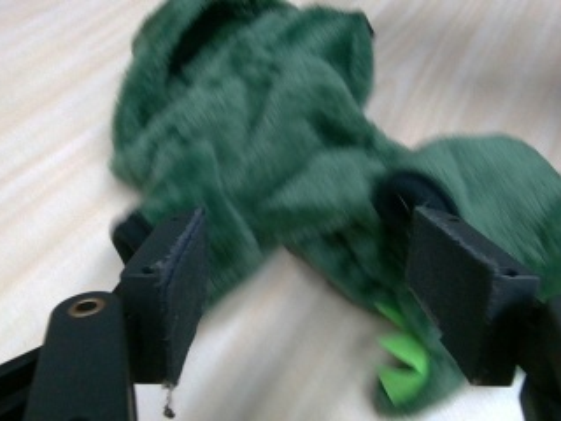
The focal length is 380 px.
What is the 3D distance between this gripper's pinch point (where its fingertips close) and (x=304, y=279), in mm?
67

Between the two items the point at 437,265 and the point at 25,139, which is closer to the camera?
the point at 437,265

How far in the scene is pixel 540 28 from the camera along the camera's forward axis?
0.30m

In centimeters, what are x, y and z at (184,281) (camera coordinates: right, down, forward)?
(-2.0, 1.5, 8.0)

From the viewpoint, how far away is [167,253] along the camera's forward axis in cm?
7.7

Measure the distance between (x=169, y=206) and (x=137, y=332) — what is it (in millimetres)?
79

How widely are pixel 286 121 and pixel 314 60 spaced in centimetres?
3.4

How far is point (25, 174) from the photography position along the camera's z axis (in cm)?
20.1

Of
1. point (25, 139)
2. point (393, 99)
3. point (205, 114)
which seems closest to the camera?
point (205, 114)

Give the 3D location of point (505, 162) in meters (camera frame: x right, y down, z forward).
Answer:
(0.085, -0.018, 0.144)

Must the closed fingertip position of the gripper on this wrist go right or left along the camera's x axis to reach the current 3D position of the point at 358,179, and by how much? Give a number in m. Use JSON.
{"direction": "right", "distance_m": 0.023}

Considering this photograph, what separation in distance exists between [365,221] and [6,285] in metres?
0.16

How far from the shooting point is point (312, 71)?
0.17 metres

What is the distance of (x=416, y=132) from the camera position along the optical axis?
0.755 ft

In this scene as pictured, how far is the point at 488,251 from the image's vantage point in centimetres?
7.7

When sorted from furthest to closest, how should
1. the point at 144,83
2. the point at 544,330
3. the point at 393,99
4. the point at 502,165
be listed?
the point at 393,99
the point at 144,83
the point at 502,165
the point at 544,330

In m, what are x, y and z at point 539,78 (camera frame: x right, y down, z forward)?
(0.180, -0.092, 0.265)

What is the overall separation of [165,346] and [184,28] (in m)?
0.18

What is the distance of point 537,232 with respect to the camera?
13.6 centimetres

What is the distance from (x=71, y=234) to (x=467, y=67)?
272 mm

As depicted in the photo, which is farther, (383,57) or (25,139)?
(383,57)

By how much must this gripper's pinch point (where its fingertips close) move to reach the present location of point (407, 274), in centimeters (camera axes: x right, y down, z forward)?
(2.7, 1.0, -0.8)

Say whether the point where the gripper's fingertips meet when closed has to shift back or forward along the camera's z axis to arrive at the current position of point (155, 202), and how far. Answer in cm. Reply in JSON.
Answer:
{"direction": "forward", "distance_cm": 3.1}

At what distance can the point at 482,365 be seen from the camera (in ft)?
0.24

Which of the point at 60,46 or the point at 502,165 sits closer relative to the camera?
the point at 502,165

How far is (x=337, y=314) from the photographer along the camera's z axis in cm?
16.8
